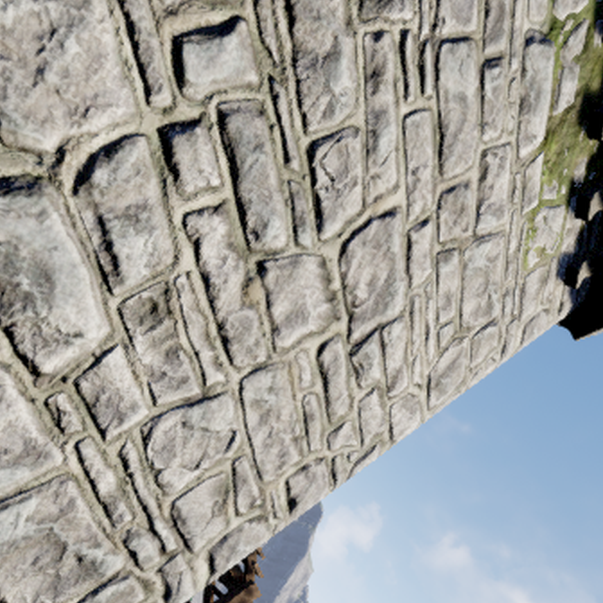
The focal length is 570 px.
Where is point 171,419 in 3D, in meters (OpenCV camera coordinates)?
(-0.96, 0.92, 4.50)

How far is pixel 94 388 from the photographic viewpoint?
406 cm

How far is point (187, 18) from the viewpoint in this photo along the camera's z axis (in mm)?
3715

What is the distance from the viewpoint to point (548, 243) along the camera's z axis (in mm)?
7148

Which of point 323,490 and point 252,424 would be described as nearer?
point 252,424

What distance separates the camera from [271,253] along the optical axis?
4.58 metres

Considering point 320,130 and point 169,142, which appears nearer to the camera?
point 169,142

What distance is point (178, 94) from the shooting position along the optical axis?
381 centimetres

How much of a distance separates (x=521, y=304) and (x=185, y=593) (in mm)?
5195

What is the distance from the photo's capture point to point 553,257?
24.2 ft

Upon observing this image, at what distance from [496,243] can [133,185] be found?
411 cm

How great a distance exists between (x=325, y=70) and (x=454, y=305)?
117 inches

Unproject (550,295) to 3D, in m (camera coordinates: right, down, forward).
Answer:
(3.48, -0.09, 7.68)

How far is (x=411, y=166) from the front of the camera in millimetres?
5192

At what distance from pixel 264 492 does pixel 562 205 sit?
5016 mm

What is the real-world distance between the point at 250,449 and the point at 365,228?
2.18 meters

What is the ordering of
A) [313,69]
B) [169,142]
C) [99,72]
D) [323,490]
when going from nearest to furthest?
1. [99,72]
2. [169,142]
3. [313,69]
4. [323,490]

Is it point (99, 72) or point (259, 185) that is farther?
point (259, 185)

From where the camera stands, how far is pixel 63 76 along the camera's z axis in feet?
11.3

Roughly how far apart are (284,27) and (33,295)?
89.7 inches

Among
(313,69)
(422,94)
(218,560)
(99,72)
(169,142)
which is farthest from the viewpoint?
(218,560)

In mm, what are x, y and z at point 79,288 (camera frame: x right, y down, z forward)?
(-1298, -44, 3807)

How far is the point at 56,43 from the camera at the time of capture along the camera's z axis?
3.38m
